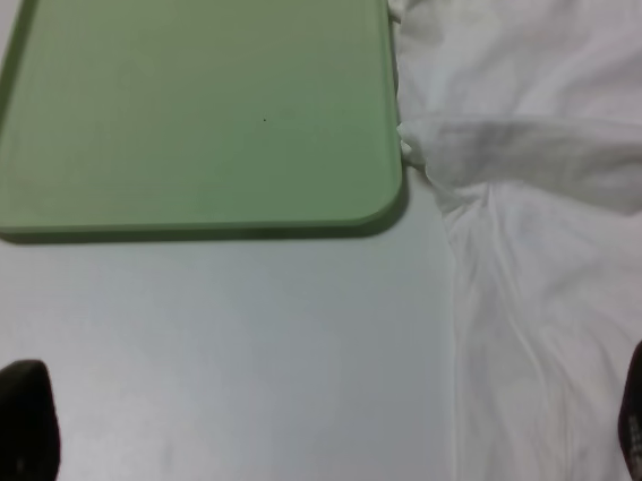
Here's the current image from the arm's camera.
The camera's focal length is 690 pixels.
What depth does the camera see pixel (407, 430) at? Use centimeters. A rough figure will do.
34 cm
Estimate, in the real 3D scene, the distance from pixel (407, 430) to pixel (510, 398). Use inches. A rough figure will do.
2 in
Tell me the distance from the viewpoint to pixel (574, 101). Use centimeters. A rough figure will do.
44 cm
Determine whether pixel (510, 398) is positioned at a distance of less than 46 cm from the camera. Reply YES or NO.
YES
